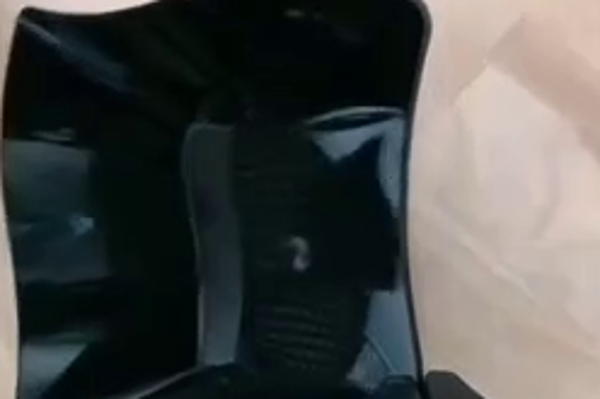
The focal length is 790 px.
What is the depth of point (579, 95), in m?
0.18
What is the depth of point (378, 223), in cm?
12.8
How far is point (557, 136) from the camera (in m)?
0.18
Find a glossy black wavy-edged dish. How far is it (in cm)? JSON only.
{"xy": [211, 105], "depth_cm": 13.1}
